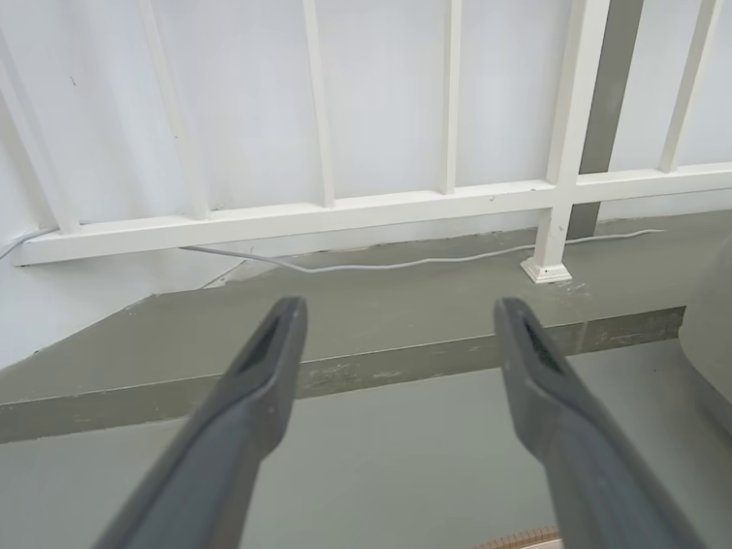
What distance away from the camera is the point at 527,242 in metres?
1.005

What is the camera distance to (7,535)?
59.0cm

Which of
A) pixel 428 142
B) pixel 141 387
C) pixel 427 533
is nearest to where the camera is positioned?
pixel 427 533

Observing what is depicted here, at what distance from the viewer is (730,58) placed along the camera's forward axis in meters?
0.857

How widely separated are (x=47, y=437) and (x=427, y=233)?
77.5 centimetres

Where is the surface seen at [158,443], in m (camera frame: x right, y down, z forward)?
(-0.305, 0.250, 0.702)

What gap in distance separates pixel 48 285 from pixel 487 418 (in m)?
0.712

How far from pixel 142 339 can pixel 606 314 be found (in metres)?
0.775

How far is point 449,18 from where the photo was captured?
63.3 cm

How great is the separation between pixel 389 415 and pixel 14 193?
0.626 meters

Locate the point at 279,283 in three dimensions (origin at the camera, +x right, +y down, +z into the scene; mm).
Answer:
(-164, 17, 919)

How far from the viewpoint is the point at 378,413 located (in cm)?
72.4

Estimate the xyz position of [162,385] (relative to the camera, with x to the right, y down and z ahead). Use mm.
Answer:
(-300, 164, 708)

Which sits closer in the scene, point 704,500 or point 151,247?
point 704,500

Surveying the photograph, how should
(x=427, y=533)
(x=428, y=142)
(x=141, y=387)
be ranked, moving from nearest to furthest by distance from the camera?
1. (x=427, y=533)
2. (x=141, y=387)
3. (x=428, y=142)

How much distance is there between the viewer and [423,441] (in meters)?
0.676

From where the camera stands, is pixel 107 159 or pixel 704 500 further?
pixel 107 159

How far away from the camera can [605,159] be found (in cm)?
98.1

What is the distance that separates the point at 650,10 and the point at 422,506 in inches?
36.83

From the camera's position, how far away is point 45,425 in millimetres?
710

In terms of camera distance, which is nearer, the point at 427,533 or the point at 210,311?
the point at 427,533

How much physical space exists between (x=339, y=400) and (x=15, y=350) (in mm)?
514

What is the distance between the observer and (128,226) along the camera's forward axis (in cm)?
73.1
